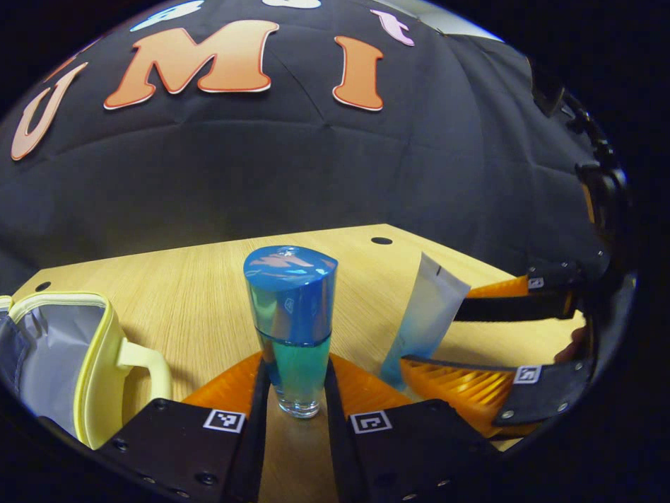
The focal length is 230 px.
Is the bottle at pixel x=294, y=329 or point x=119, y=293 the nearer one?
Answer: bottle at pixel x=294, y=329
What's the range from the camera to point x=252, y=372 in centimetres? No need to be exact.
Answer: 10
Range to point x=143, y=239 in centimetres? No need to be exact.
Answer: 38
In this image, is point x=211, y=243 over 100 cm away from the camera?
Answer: no
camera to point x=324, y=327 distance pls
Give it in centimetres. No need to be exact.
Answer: 9
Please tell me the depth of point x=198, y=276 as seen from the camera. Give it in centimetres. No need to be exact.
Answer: 34
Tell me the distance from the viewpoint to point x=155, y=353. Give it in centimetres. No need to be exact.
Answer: 14
